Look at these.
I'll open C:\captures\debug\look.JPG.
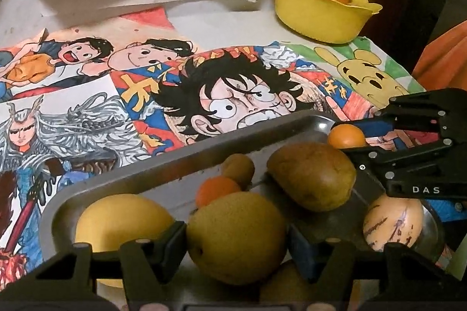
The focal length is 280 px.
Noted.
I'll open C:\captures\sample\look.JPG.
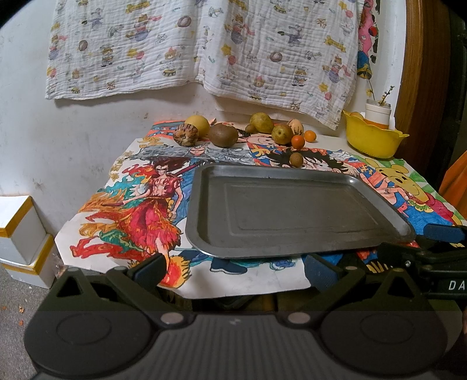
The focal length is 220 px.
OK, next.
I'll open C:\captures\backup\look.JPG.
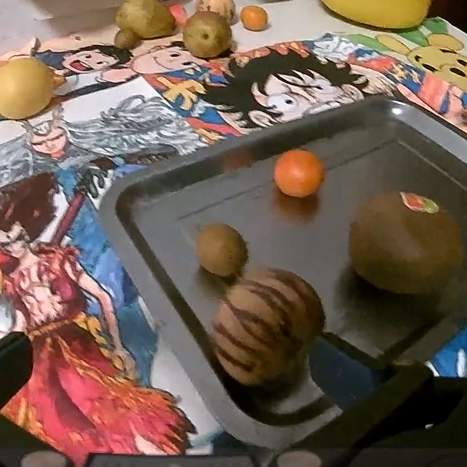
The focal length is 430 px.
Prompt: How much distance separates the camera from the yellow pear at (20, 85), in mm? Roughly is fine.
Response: 347

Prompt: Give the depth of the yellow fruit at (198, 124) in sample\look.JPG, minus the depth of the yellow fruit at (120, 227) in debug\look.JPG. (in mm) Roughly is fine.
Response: 312

